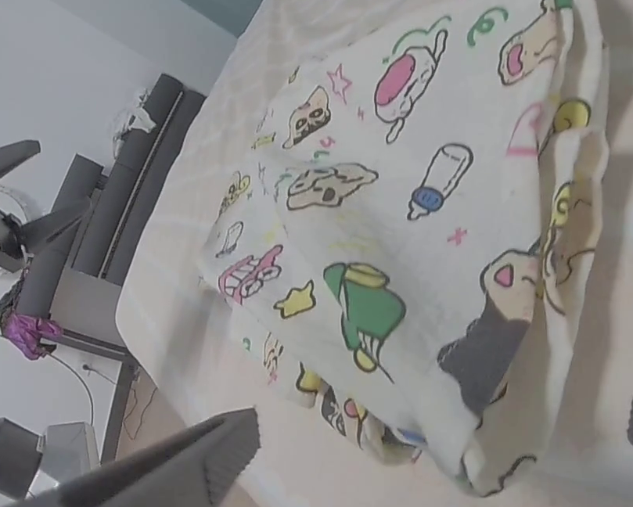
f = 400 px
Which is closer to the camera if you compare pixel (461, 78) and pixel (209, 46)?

pixel (461, 78)

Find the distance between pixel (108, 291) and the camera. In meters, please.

2.38

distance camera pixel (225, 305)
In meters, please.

0.36

